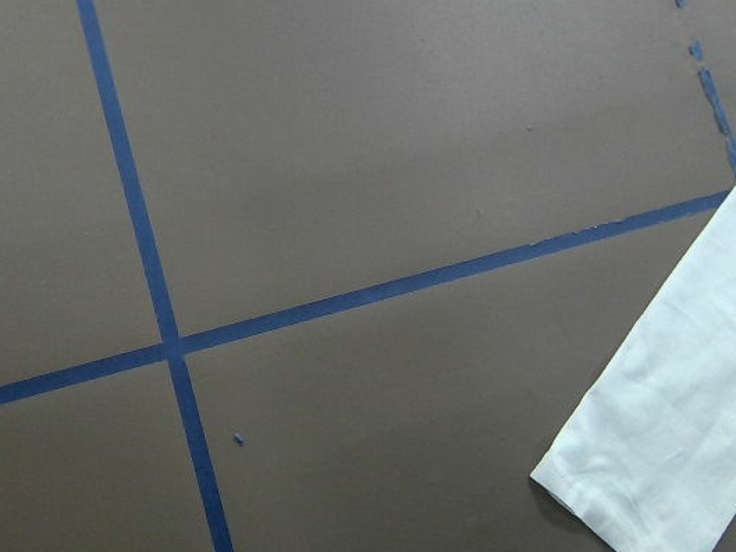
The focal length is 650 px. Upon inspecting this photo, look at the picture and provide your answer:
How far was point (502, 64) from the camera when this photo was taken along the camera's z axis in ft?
1.463

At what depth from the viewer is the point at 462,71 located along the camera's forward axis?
1.443ft

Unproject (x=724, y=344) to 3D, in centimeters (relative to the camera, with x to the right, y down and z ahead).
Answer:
(23.5, 4.5, 42.8)

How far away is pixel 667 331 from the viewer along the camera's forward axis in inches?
16.71

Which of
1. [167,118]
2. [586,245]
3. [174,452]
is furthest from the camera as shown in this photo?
[586,245]

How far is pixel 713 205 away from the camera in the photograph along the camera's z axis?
45.1 centimetres

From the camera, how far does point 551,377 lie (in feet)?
1.342

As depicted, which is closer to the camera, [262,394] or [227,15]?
[262,394]

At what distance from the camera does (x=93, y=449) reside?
1.174 feet

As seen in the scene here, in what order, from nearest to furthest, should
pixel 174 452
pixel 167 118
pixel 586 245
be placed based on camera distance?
1. pixel 174 452
2. pixel 167 118
3. pixel 586 245

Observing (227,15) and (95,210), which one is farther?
(227,15)

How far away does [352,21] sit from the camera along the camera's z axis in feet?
1.424

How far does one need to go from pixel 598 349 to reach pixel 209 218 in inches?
10.23

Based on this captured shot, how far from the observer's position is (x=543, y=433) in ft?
1.317

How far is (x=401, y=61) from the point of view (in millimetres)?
434

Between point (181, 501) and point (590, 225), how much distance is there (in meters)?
0.308

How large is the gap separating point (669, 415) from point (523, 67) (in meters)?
0.250

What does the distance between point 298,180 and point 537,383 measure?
197 millimetres

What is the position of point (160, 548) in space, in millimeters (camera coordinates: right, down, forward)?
(-115, 151, 353)

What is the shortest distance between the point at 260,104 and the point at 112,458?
0.230 meters

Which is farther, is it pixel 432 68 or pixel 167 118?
pixel 432 68

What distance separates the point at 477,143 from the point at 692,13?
0.201m

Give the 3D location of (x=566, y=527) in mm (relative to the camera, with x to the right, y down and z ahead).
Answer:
(122, 154, 392)
